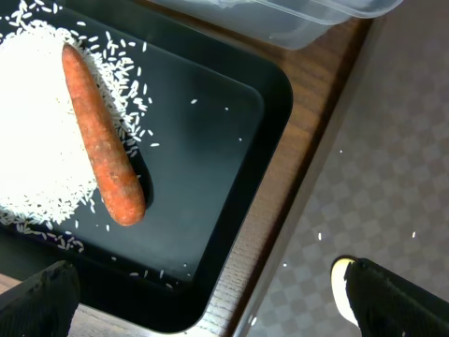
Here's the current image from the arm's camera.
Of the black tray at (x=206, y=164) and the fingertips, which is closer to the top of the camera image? The black tray at (x=206, y=164) is closer to the top edge than the fingertips.
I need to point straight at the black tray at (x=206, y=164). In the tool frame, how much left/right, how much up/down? Aligning the claw with the black tray at (x=206, y=164) in the gripper's frame takes 0.2 cm left and 2.4 cm down.
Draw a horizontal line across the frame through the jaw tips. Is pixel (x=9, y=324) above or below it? Pixel (x=9, y=324) appears below the jaw tips in the frame.
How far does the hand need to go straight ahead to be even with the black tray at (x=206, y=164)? Projected onto the approach axis, the distance from the fingertips to the black tray at (x=206, y=164) comes to 13.4 cm.
